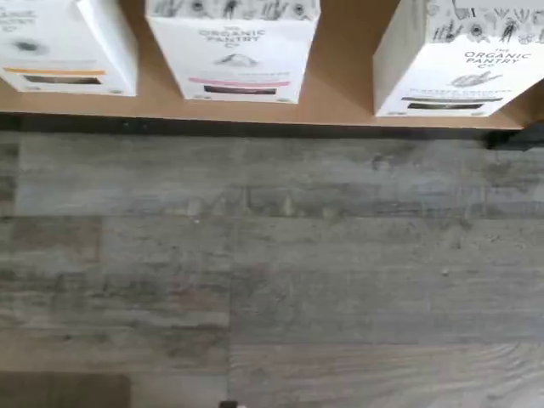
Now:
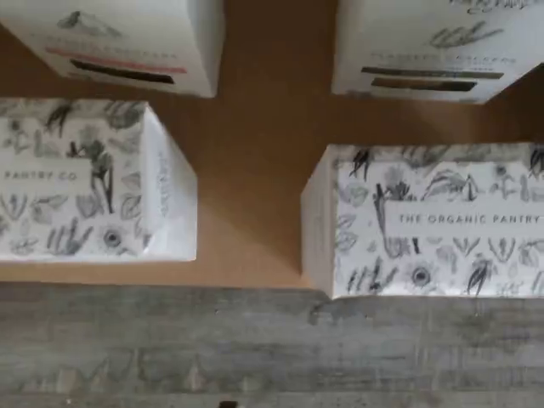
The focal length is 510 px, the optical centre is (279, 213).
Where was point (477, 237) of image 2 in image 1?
[507, 8]
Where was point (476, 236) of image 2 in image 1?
[506, 8]
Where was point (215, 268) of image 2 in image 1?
[311, 110]
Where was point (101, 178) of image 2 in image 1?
out of view
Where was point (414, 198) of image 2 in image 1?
out of view
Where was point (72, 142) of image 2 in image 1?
out of view
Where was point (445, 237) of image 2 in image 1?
[489, 8]
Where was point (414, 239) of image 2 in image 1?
[472, 8]
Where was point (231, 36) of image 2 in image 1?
out of view
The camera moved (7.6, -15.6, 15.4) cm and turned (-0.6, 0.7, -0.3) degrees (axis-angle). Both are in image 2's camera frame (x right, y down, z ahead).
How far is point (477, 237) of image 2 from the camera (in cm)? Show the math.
Same point in image 1: (507, 8)
Lens distortion: small
Corrected for the turn = (507, 8) rotated by (0.6, -0.7, 0.3) degrees = (502, 4)
Shift in y = 4 - 237 = -233 px
Pixels from centre = 4 - 213 = -209 px
Depth = (focal length * move down - pixels from centre * move ahead) / shift = (510 * (-15.6) - (-209) * 15.4) / (-233) = (-7956 - (-3218.6)) / (-233) = -4737.4 / (-233) = 20.3 cm
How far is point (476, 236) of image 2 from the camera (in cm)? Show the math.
Same point in image 1: (506, 8)
Lens distortion: small
Corrected for the turn = (506, 8) rotated by (0.6, -0.7, 0.3) degrees = (501, 4)
Shift in y = 4 - 236 = -232 px
Pixels from centre = 4 - 213 = -209 px
Depth = (focal length * move down - pixels from centre * move ahead) / shift = (510 * (-15.6) - (-209) * 15.4) / (-232) = (-7956 - (-3218.6)) / (-232) = -4737.4 / (-232) = 20.4 cm
